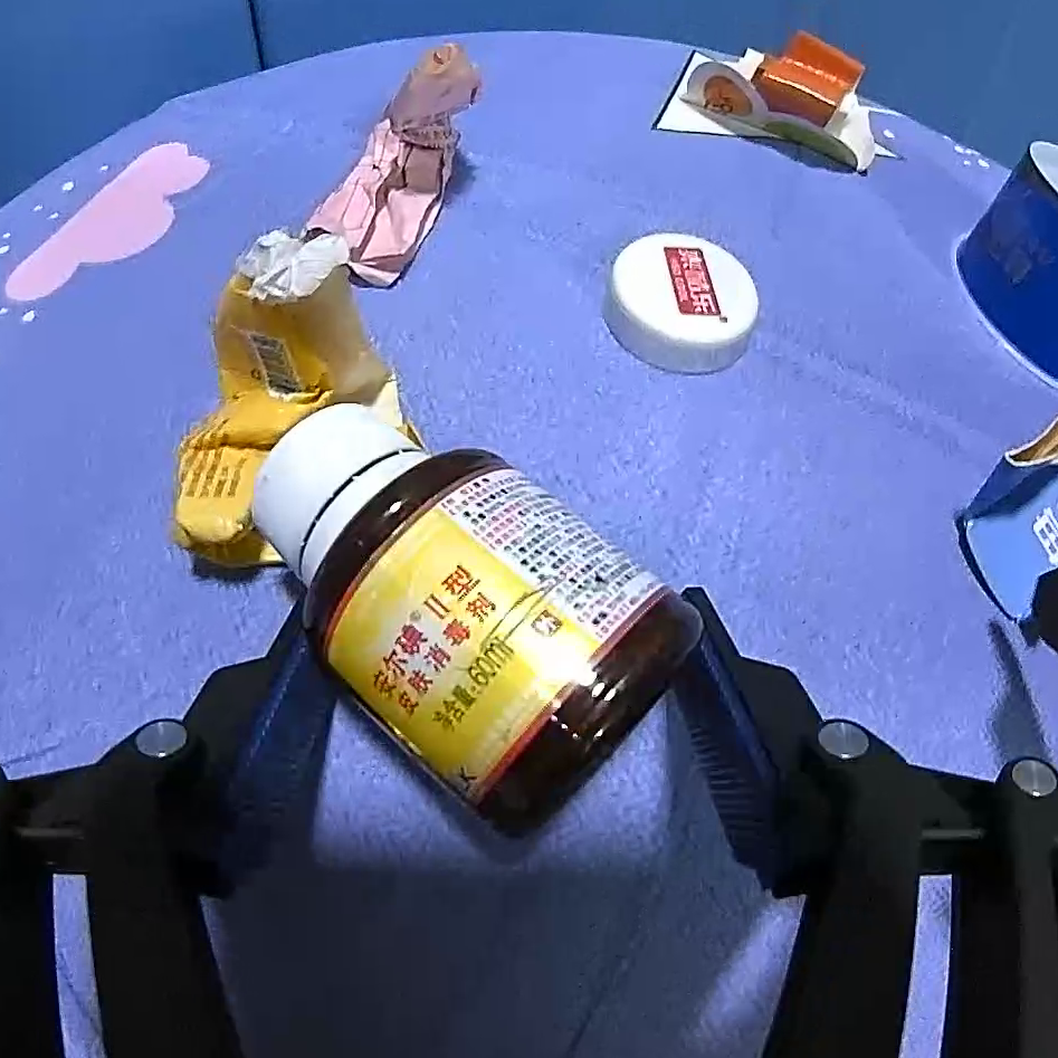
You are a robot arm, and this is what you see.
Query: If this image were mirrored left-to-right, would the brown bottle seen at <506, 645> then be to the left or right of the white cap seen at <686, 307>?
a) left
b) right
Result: b
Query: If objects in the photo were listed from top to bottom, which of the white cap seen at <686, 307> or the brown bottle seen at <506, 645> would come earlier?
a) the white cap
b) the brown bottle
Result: a
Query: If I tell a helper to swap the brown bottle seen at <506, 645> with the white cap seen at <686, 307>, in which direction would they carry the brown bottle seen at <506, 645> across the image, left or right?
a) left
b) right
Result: b
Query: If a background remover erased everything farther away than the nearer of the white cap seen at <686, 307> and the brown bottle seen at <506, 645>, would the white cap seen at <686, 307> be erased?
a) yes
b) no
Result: a
